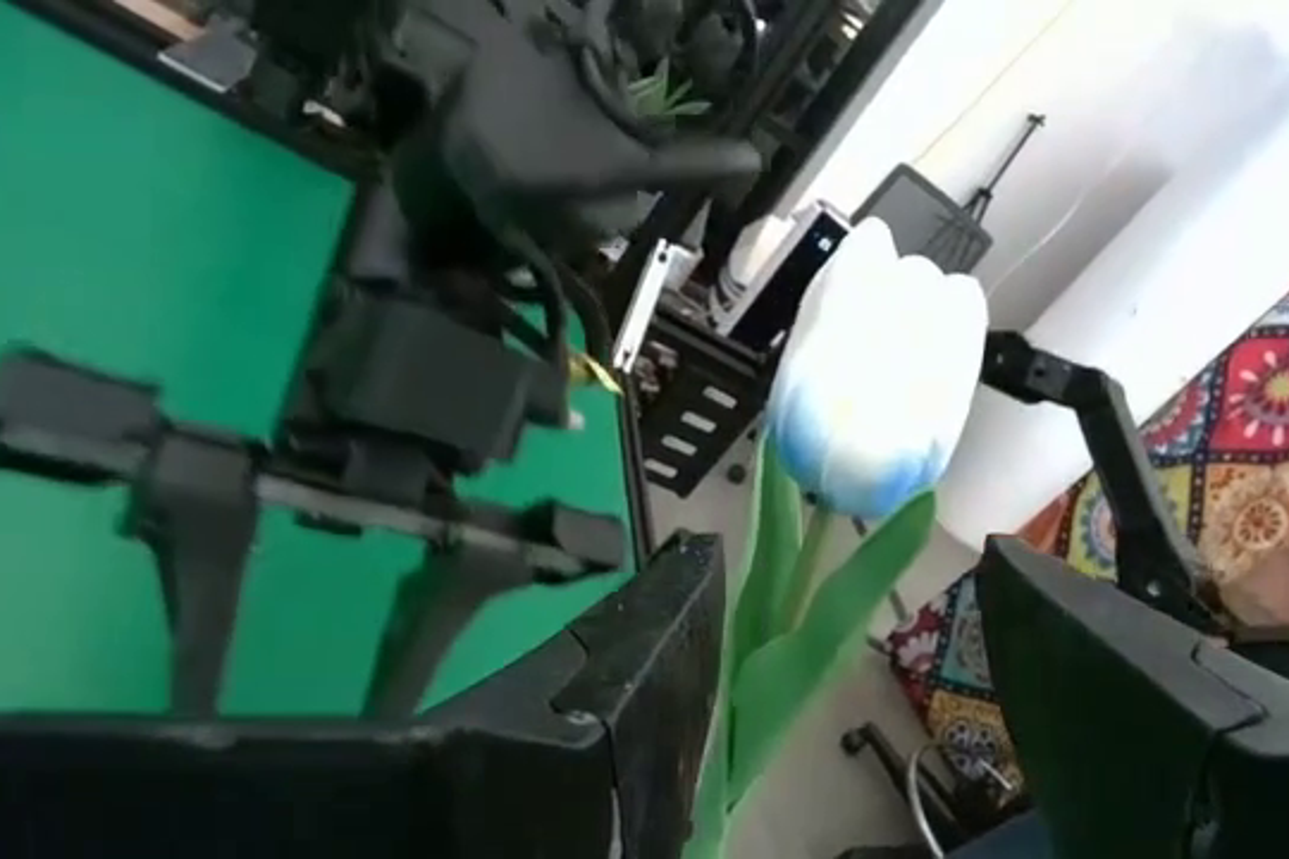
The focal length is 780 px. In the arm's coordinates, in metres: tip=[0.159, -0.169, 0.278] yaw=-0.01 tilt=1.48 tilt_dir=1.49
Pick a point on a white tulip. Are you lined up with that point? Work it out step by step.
White tulip: pixel (877, 359)
Going straight down, the gripper lands: below the image
Error right in the image ≈ -0.006 m
Error up in the image ≈ 0.030 m
Image right, in the arm's axes = (cos(yaw), sin(yaw)) = (cos(-0.01), sin(-0.01)) = (1.000, -0.010)
Image up, in the arm's axes = (-sin(yaw), cos(yaw)) = (0.010, 1.000)
Move = error right * image right + error up * image up = -0.006 * (1.000, -0.010) + 0.030 * (0.010, 1.000) = (-0.006, 0.030) m
New position = tip + move = (0.159, -0.169) + (-0.006, 0.030) = (0.153, -0.139) m
Distance to move = sqrt((-0.006)^2 + 0.030^2) = 0.031 m
Lined up (within 0.02 m)? 0.031 >= 0.02, so no
